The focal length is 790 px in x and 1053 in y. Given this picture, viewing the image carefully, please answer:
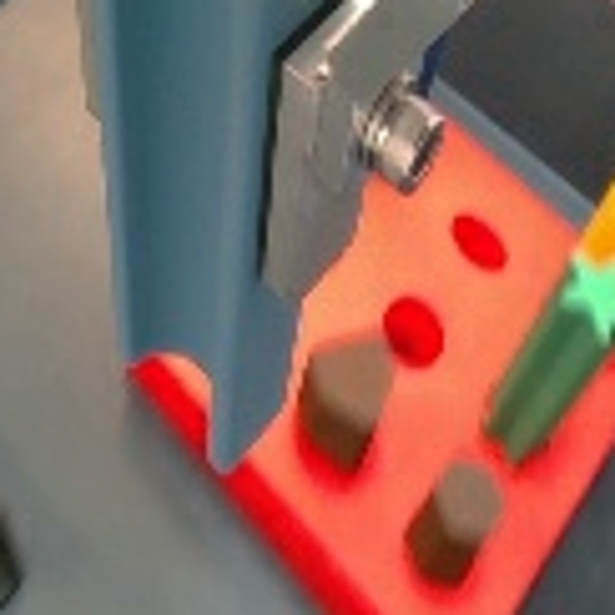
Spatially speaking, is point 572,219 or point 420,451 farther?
point 572,219

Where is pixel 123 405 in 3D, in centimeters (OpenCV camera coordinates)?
(-11.2, 4.5, 46.8)

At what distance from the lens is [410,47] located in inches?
4.39

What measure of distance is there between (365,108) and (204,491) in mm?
363

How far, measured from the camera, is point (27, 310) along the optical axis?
483mm

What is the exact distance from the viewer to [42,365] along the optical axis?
470 millimetres

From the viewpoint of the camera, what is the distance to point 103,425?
1.512 ft

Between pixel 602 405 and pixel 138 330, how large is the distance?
1.154 feet

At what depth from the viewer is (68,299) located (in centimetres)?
49.1

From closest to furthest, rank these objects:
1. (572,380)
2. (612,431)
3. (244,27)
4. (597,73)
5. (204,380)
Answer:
1. (244,27)
2. (572,380)
3. (204,380)
4. (612,431)
5. (597,73)

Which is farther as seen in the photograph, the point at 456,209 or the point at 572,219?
the point at 572,219

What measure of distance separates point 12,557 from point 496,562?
0.246 metres

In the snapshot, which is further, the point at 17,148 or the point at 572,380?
the point at 17,148

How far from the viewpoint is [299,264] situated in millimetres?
135

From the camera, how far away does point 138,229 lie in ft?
0.513

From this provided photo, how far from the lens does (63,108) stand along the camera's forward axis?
555 mm

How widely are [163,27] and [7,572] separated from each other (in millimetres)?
336

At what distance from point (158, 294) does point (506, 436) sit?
30.4 cm

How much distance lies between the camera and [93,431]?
1.502ft

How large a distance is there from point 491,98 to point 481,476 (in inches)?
11.42

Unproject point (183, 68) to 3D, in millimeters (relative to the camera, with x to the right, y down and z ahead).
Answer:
(-21, -31, 133)

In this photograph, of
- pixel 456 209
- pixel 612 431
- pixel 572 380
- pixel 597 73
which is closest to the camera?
pixel 572 380

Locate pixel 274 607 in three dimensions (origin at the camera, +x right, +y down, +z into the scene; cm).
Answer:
(-1.9, 12.4, 43.5)
